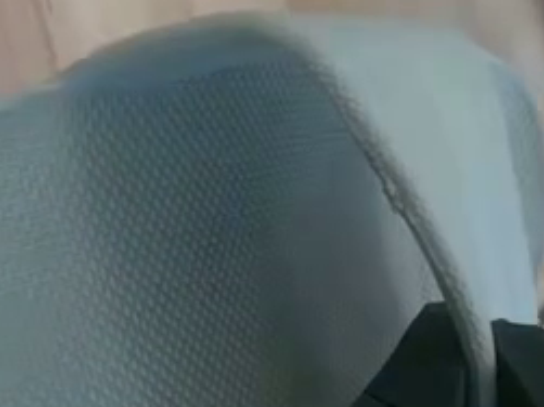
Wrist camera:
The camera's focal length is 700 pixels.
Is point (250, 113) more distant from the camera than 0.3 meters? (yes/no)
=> no
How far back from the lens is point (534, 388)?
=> 0.07 meters
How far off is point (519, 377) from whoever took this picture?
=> 0.07 meters
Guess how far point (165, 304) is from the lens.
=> 0.11 meters
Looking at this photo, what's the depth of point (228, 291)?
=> 0.11 meters
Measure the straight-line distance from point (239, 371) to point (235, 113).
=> 0.04 meters
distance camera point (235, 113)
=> 0.11 meters
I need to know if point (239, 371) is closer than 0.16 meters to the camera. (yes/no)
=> yes
